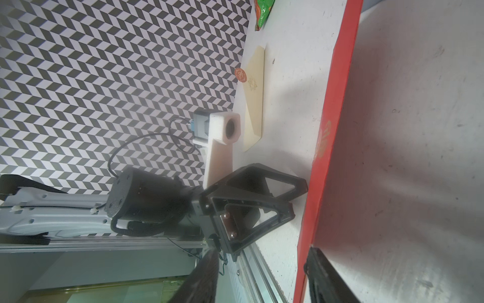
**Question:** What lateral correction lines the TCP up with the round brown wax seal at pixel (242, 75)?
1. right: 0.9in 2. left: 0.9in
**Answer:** 2. left: 0.9in

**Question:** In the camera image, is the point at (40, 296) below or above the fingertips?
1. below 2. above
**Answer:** 1. below

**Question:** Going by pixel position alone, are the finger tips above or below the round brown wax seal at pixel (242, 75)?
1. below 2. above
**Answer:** 1. below

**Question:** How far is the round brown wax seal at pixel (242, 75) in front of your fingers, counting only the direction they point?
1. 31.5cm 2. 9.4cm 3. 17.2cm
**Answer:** 1. 31.5cm

